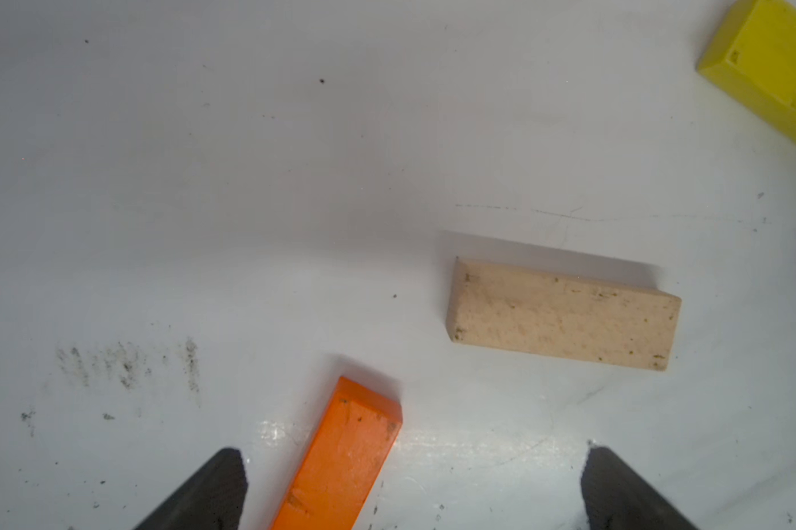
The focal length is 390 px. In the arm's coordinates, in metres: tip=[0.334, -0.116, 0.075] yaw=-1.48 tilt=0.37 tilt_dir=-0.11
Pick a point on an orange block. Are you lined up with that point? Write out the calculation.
Orange block: pixel (361, 421)
Going straight down, the gripper lands at: (404, 367)
Gap right in the picture ≈ -0.016 m
Gap up in the picture ≈ -0.015 m
Picture right, in the arm's axes = (cos(yaw), sin(yaw)) = (cos(-1.48), sin(-1.48)) = (0.091, -0.996)
Picture up, in the arm's axes = (-sin(yaw), cos(yaw)) = (0.996, 0.091)
Move = gap right × picture right + gap up × picture up = -0.016 × (0.091, -0.996) + (-0.015) × (0.996, 0.091) = (-0.016, 0.015) m
Goal = tip + move = (0.334, -0.116) + (-0.016, 0.015) = (0.318, -0.101) m
Distance to move = √((-0.016)² + 0.015²) = 0.022 m
Lined up (within 0.02 m)? 0.022 ≥ 0.02, so no
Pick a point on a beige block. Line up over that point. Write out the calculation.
Beige block: pixel (518, 309)
Going straight down, the gripper lands at: (404, 367)
Gap right in the picture ≈ 0.042 m
Gap up in the picture ≈ 0.025 m
Picture right, in the arm's axes = (cos(yaw), sin(yaw)) = (cos(-1.48), sin(-1.48)) = (0.091, -0.996)
Picture up, in the arm's axes = (-sin(yaw), cos(yaw)) = (0.996, 0.091)
Move = gap right × picture right + gap up × picture up = 0.042 × (0.091, -0.996) + 0.025 × (0.996, 0.091) = (0.029, -0.040) m
Goal = tip + move = (0.334, -0.116) + (0.029, -0.040) = (0.363, -0.156) m
Distance to move = √(0.029² + (-0.040)²) = 0.049 m
Already lined up (within 0.02 m)? 0.049 ≥ 0.02, so no
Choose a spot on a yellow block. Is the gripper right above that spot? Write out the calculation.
Yellow block: pixel (773, 60)
Going straight down, the gripper lands at: (404, 367)
Gap right in the picture ≈ 0.133 m
Gap up in the picture ≈ 0.109 m
Picture right, in the arm's axes = (cos(yaw), sin(yaw)) = (cos(-1.48), sin(-1.48)) = (0.091, -0.996)
Picture up, in the arm's axes = (-sin(yaw), cos(yaw)) = (0.996, 0.091)
Move = gap right × picture right + gap up × picture up = 0.133 × (0.091, -0.996) + 0.109 × (0.996, 0.091) = (0.121, -0.123) m
Goal = tip + move = (0.334, -0.116) + (0.121, -0.123) = (0.455, -0.239) m
Distance to move = √(0.121² + (-0.123)²) = 0.173 m
Lined up (within 0.02 m)? 0.173 ≥ 0.02, so no
